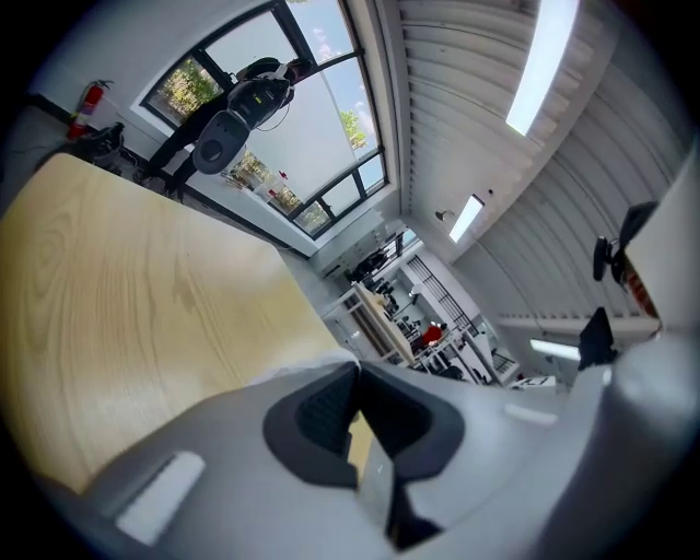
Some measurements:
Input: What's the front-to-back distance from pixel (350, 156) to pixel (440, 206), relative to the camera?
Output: 0.70 metres.
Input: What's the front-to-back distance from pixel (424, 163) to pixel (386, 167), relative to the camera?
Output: 0.37 metres.
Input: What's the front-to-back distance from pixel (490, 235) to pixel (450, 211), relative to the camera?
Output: 0.62 metres.
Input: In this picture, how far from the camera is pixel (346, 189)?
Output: 2.70 metres.
